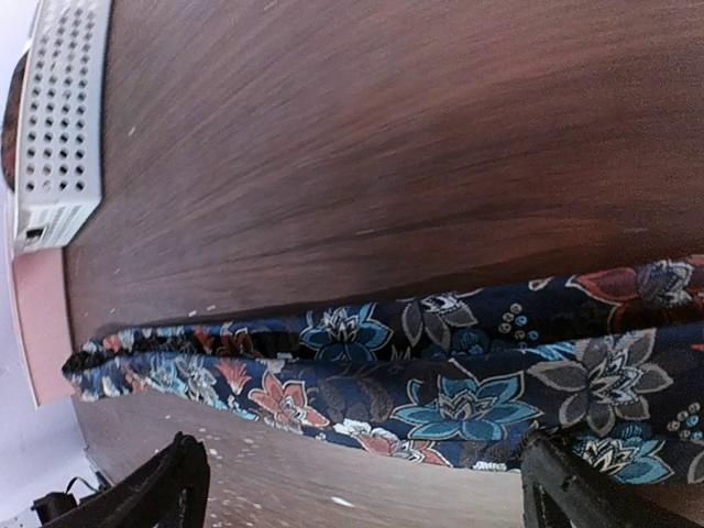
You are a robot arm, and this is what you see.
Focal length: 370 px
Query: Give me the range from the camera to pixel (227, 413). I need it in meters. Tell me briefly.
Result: Pixel (227, 413) has a depth from the camera of 0.184 meters.
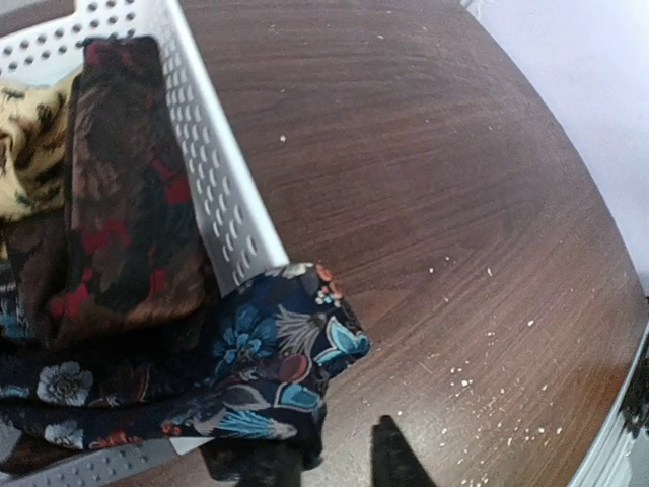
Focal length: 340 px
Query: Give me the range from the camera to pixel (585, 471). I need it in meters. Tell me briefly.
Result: Pixel (585, 471) has a depth from the camera of 0.250 meters.
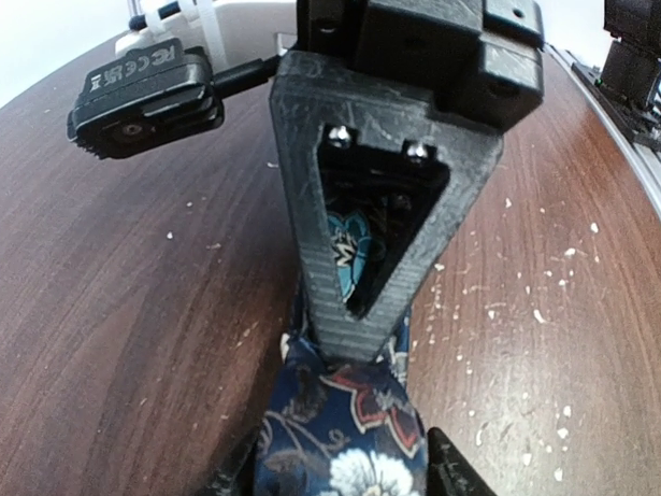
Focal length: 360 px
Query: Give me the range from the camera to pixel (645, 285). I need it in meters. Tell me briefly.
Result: Pixel (645, 285) has a depth from the camera of 0.134 meters.
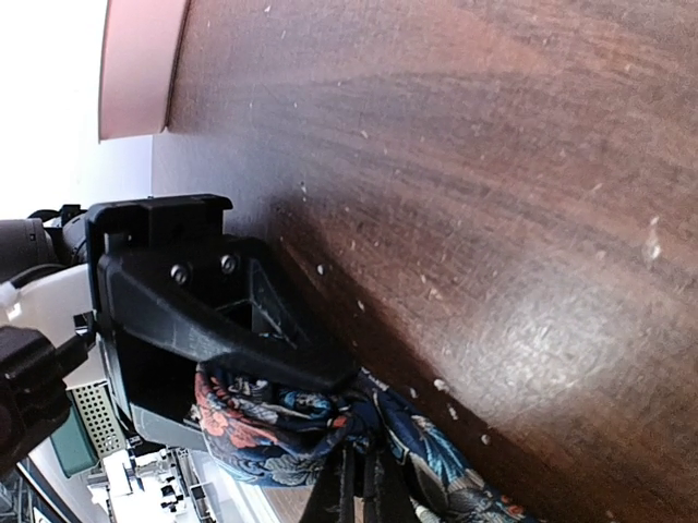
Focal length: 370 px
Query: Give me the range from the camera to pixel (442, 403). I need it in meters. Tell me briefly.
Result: Pixel (442, 403) has a depth from the camera of 0.080 meters.
